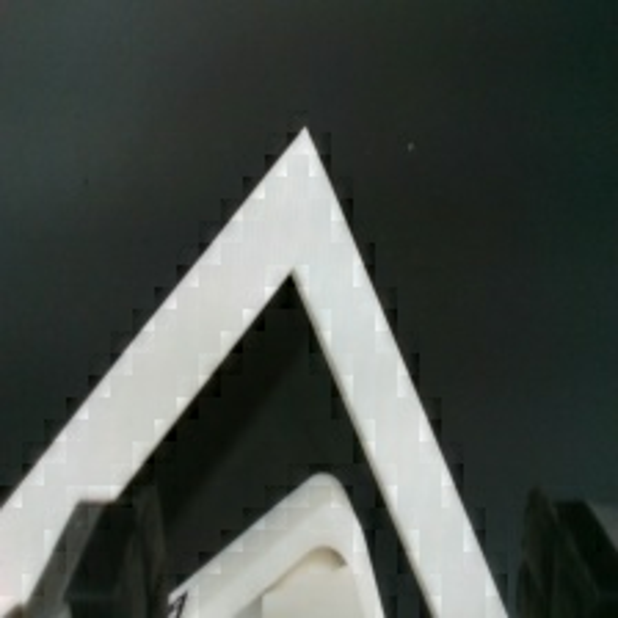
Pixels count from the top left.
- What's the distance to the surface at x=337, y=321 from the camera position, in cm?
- 15.5 centimeters, roughly.
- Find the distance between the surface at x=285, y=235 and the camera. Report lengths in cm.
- 15.4 centimeters, roughly.
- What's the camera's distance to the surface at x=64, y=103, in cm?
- Close to 17.4 centimeters.
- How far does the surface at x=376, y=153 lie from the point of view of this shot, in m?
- About 0.186 meters.
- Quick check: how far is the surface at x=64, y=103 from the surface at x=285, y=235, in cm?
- Around 9.7 centimeters.
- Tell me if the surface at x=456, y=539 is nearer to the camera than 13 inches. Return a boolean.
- true
